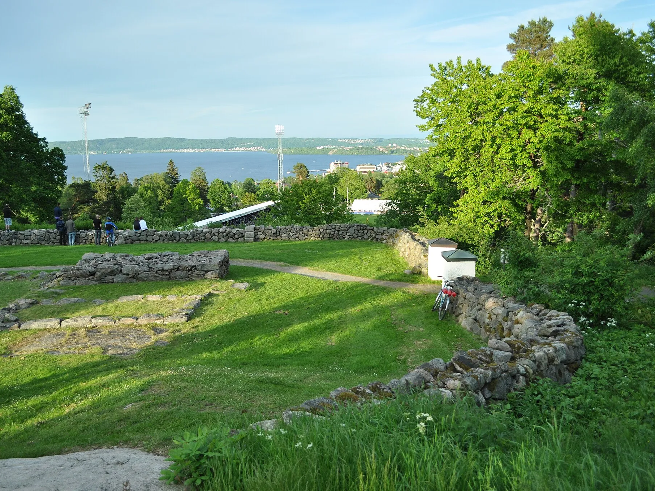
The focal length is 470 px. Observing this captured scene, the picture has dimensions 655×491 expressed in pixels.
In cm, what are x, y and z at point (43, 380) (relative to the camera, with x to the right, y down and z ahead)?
(-506, 240, 832)

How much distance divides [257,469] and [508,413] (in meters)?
3.43

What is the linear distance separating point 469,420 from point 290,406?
274 cm

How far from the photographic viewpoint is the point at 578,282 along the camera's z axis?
946 centimetres

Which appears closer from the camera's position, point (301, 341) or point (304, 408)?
point (304, 408)

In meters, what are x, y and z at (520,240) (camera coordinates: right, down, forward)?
(4.71, -0.11, 11.66)

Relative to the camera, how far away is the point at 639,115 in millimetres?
16615

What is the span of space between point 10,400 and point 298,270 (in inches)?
429

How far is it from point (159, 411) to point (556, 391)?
5377 mm

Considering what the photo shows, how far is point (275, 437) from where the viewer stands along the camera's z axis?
4195 millimetres

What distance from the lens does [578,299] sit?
30.7ft

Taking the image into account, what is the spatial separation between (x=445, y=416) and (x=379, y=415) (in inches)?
25.8

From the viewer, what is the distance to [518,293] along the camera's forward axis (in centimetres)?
1085

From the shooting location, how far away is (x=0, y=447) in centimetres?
573

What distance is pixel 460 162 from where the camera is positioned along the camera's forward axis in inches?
846

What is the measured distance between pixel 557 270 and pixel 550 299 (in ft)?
2.11

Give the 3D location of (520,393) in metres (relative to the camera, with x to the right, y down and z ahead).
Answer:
(2.55, 1.96, 6.29)

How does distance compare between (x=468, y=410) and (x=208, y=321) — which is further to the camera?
(x=208, y=321)

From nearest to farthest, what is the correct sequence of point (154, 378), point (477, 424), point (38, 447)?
1. point (477, 424)
2. point (38, 447)
3. point (154, 378)

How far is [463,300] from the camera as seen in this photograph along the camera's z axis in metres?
12.2

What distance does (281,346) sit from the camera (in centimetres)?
1055

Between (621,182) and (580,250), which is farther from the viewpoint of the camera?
(621,182)

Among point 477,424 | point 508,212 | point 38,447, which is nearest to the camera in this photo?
point 477,424
